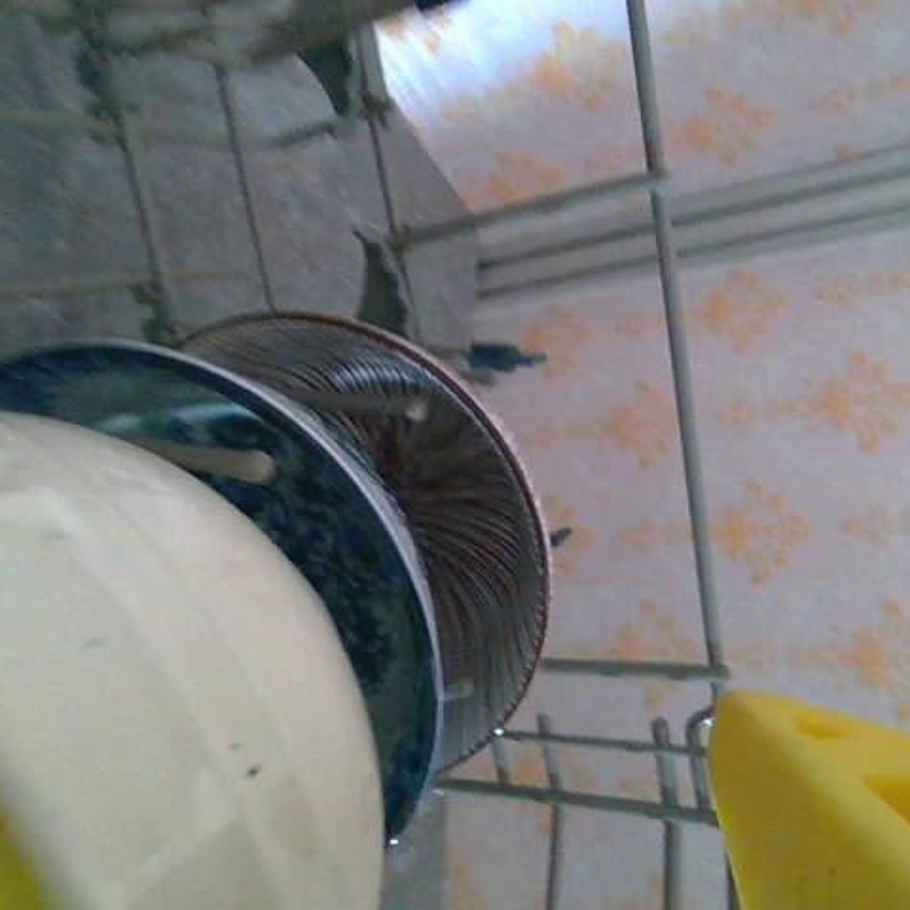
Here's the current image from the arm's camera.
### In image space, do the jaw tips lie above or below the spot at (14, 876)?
above

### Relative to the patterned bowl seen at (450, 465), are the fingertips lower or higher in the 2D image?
lower

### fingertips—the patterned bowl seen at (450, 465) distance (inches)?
2.5 inches

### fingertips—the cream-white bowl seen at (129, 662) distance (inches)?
1.7 inches

